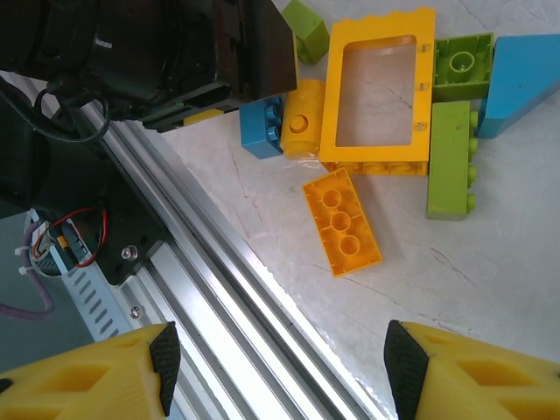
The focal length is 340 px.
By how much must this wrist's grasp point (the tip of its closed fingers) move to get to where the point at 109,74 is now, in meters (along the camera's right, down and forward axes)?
(-0.072, -0.093, 0.053)

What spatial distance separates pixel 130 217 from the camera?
296mm

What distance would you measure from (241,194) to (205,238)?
0.046 meters

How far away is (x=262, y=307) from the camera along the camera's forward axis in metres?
0.249

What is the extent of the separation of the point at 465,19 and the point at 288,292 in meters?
0.220

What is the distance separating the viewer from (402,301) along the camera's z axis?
21.4 cm

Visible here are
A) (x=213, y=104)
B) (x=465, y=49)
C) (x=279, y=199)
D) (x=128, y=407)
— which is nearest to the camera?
(x=128, y=407)

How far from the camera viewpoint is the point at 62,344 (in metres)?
0.306

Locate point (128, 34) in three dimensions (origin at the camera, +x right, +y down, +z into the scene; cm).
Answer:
(-6.2, -7.4, 14.2)

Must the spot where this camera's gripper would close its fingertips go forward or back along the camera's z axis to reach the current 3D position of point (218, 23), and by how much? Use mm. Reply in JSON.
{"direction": "forward", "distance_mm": 56}

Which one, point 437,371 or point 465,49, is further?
point 465,49

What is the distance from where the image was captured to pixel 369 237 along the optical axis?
0.210 metres

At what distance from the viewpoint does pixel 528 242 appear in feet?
0.637

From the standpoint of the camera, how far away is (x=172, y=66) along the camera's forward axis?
0.530 feet

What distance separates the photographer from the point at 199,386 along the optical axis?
0.842ft

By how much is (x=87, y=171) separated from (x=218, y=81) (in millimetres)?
192

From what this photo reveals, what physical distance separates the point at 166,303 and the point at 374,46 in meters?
0.245

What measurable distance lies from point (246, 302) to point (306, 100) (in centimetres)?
15.0

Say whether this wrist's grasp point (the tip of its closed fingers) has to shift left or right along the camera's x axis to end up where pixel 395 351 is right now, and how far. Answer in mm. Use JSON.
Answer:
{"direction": "right", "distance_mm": 29}

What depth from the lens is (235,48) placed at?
0.546 ft

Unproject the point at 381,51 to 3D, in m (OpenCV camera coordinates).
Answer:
(0.075, -0.114, 0.244)

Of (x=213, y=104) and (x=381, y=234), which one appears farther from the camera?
(x=381, y=234)

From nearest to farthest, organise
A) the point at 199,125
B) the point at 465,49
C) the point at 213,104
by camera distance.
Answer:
the point at 213,104
the point at 465,49
the point at 199,125

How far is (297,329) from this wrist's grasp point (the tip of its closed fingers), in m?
0.152

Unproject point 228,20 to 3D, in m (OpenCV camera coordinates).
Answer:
(-0.021, -0.086, 0.155)

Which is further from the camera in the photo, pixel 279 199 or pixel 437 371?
pixel 279 199

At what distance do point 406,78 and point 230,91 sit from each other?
0.136m
